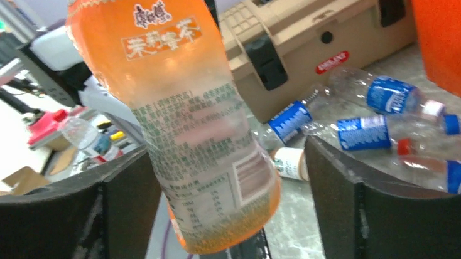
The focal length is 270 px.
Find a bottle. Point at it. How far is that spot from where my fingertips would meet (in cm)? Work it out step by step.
Where the fingertips would meet: at (238, 141), depth: about 14.9 cm
Bottle: at (81, 133), depth: about 67.0 cm
Forward = object depth - fingertip depth = 67.0 - 14.9 = 52.1 cm
Right of the fingertips: about -40.7 cm
Down from the fingertips: about 4.7 cm
Distance = sqrt(forward^2 + right^2 + down^2) = sqrt(52.1^2 + (-40.7)^2 + 4.7^2) = 66.3 cm
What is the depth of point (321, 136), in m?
0.472
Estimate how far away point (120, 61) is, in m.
0.099
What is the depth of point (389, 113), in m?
0.469
